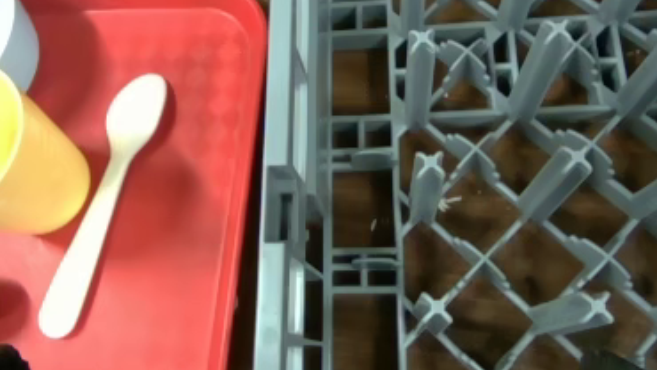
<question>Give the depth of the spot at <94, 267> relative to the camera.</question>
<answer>0.313 m.</answer>
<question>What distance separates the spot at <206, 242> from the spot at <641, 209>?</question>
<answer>0.216 m.</answer>
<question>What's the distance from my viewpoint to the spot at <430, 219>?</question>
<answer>0.278 m.</answer>
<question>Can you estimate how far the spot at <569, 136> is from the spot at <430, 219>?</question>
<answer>0.076 m.</answer>
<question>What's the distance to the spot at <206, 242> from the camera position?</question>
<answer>0.313 m.</answer>
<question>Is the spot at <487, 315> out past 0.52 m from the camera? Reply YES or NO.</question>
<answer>NO.</answer>
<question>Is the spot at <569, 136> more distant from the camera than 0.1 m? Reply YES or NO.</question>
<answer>YES.</answer>
